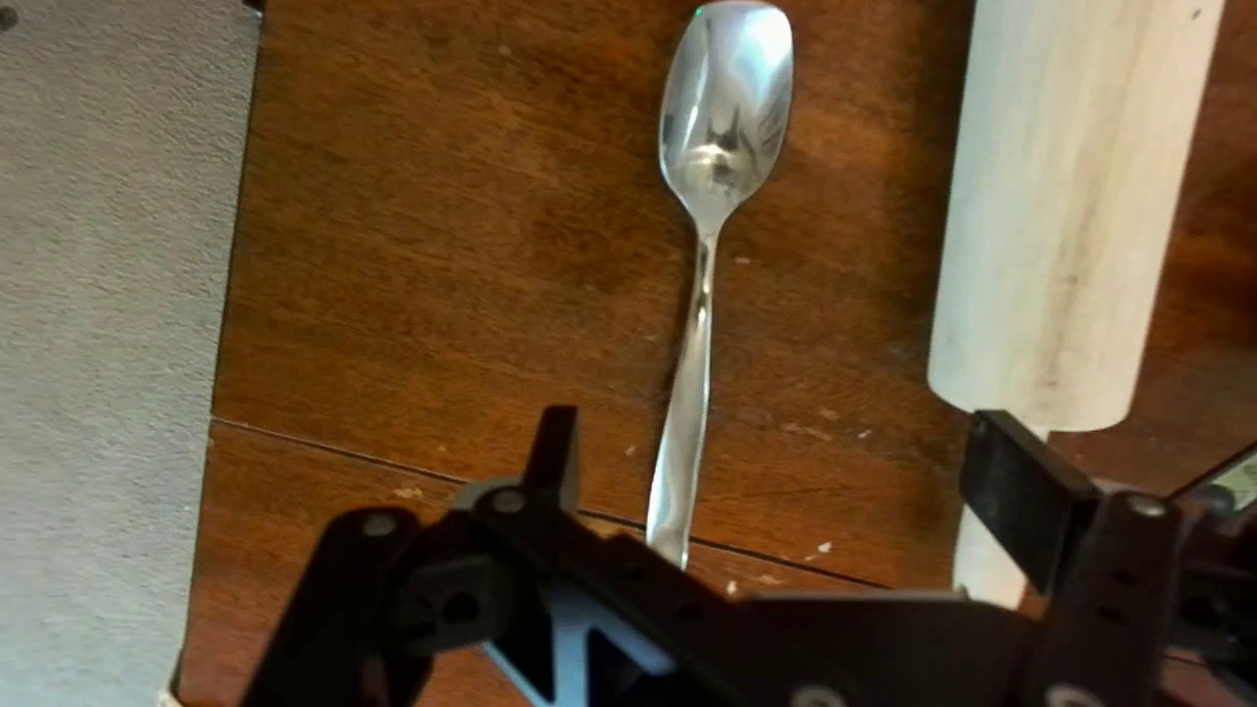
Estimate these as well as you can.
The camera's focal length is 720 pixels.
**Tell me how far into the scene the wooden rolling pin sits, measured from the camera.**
183 millimeters

